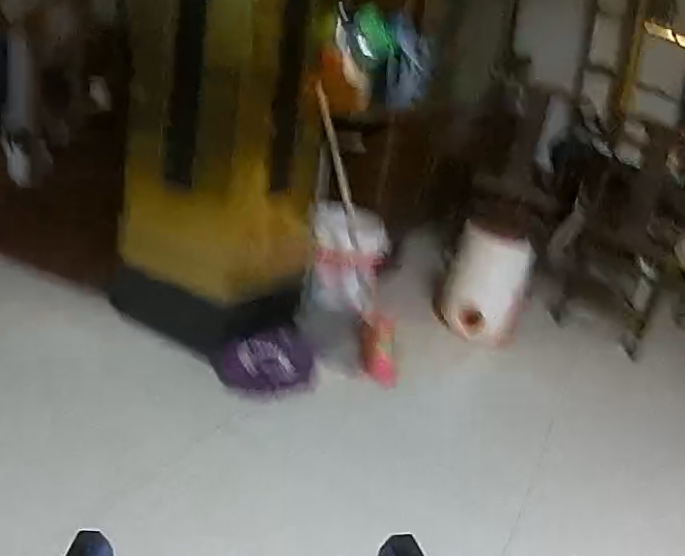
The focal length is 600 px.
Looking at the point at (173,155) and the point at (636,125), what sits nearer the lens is the point at (173,155).
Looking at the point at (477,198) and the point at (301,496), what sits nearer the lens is the point at (301,496).
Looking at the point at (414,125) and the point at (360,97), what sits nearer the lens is the point at (360,97).
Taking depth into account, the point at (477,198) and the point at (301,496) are 1.76 m apart.
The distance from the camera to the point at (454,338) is 2.22 m.
